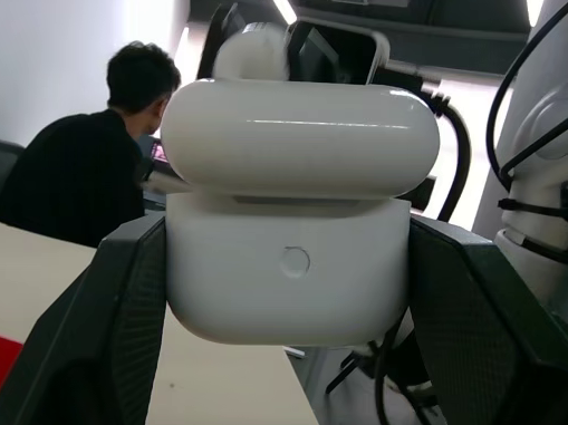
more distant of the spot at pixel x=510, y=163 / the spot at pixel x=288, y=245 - the spot at pixel x=510, y=163
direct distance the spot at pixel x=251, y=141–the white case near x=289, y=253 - 0.025 m
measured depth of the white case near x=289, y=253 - 0.088 m
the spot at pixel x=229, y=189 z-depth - 0.084 m
